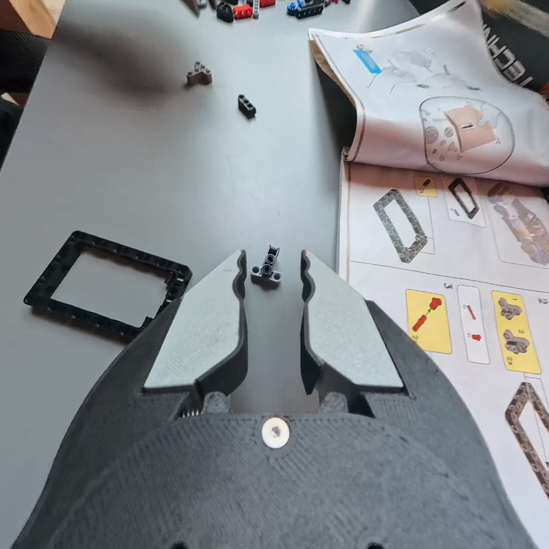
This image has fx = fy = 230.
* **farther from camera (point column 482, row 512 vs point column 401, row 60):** Point column 401, row 60.
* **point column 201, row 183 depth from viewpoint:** 19.5 centimeters.
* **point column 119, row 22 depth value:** 26.1 centimeters.
